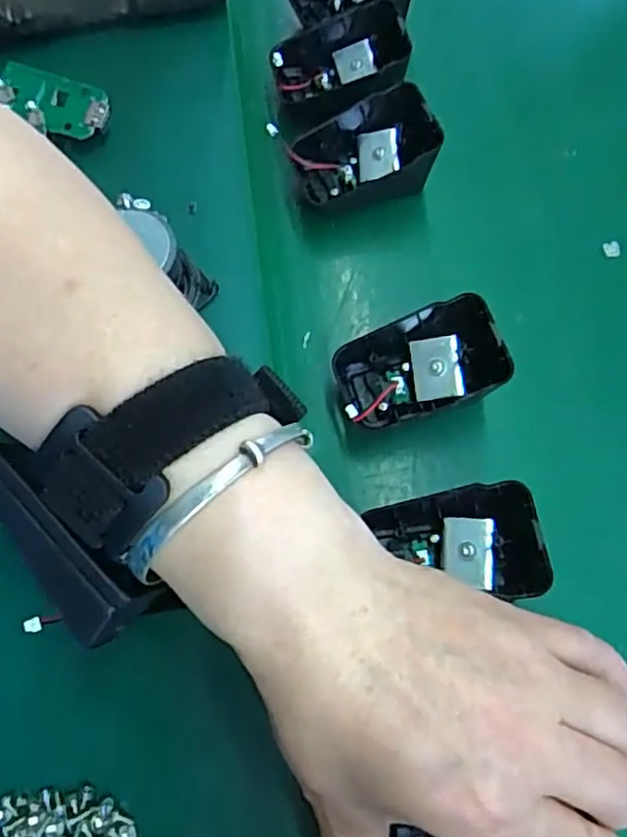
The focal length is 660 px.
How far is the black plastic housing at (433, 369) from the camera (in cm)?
28.8
